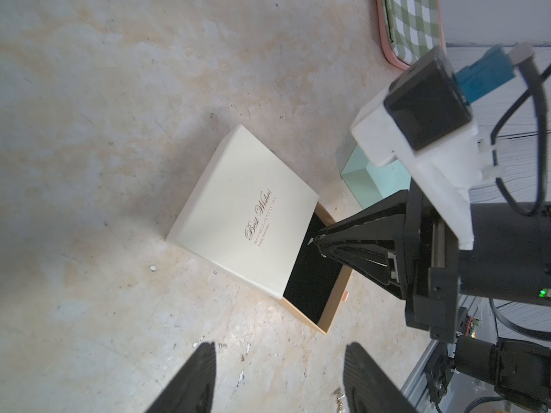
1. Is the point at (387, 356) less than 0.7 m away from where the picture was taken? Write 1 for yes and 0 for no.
1
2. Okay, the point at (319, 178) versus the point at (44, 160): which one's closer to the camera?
point at (44, 160)
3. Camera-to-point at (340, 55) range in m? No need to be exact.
0.31
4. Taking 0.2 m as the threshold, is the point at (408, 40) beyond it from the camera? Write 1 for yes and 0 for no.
1
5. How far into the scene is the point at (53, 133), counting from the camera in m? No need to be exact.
0.14
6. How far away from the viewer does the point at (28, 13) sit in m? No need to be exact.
0.14
